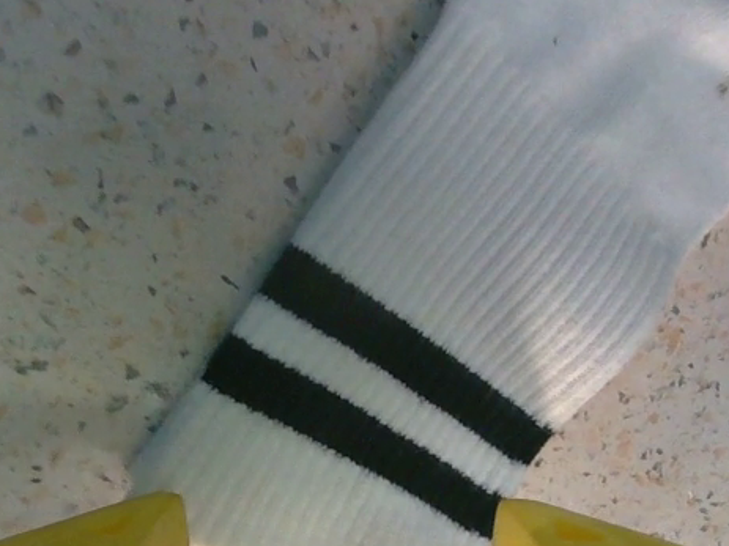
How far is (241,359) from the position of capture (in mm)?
110

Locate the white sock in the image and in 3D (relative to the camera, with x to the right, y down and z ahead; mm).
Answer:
[504,243], at (28, -6, 127)

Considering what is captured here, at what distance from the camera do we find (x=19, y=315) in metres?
0.099

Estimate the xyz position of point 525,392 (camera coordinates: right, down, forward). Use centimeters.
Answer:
(3.5, 2.6, 13.5)

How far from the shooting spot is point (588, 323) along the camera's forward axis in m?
0.133

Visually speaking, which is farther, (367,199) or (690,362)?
(690,362)

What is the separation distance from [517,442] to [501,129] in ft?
0.215

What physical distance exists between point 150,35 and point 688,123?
0.112 m

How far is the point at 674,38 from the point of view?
0.133 m

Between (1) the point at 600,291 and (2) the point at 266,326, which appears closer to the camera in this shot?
(2) the point at 266,326

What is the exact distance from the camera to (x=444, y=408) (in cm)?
12.3

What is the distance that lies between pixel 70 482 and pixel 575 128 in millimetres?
119

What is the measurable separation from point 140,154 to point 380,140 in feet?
0.140

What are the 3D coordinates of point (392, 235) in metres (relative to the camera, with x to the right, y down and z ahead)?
(0.005, -0.007, 0.119)

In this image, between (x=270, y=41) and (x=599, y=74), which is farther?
(x=599, y=74)

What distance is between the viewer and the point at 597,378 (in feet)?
0.436

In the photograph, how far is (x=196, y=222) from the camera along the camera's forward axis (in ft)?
0.348

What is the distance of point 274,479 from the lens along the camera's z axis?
0.370 ft
